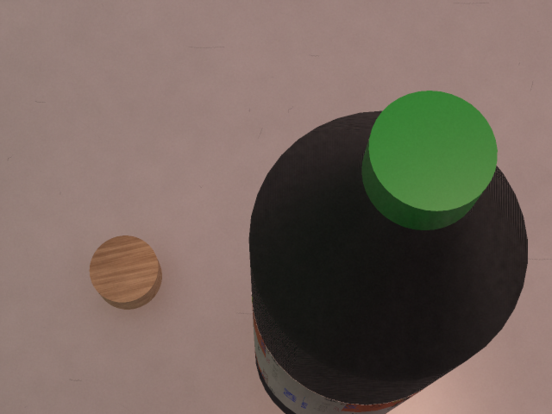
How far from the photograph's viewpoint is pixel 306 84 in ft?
1.826

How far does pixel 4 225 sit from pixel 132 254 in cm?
8.3

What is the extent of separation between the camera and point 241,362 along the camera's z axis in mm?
505

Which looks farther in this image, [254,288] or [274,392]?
[274,392]

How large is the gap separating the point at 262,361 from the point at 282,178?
157 millimetres

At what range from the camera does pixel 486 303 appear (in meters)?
0.263

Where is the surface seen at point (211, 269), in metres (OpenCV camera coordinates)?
(-0.037, 0.036, 0.521)

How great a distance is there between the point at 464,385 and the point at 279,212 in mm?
273

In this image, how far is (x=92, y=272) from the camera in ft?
1.636

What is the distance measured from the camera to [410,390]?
1.031 ft

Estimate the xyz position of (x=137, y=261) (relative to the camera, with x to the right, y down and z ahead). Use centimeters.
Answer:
(-7.6, 3.0, 50.1)

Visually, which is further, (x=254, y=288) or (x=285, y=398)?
(x=285, y=398)

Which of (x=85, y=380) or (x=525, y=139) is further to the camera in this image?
(x=525, y=139)

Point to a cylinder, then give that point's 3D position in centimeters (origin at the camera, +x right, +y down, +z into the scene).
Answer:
[126,272], at (-8.2, 3.6, 49.9)

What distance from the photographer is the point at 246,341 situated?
50.9 centimetres

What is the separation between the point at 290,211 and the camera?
265 mm

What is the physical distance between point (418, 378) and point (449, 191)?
0.085 m

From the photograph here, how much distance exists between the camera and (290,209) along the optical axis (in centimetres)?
26.5
